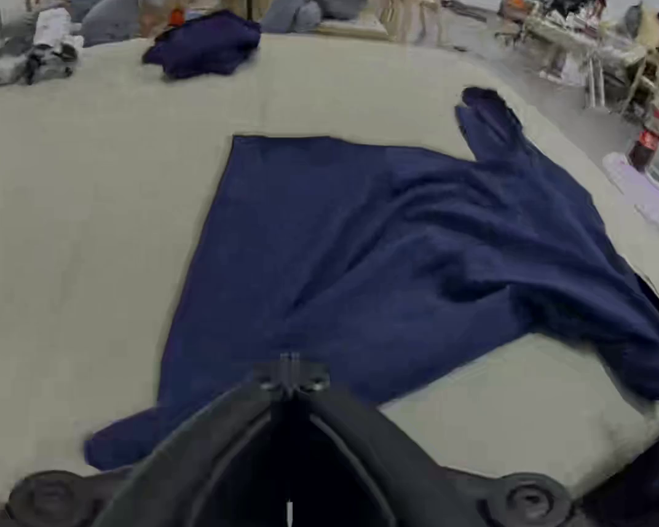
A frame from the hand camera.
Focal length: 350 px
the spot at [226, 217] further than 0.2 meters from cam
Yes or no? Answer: Yes.
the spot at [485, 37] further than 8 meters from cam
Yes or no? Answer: No.
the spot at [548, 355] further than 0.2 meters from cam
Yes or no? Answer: Yes.
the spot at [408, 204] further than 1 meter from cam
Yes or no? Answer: No.
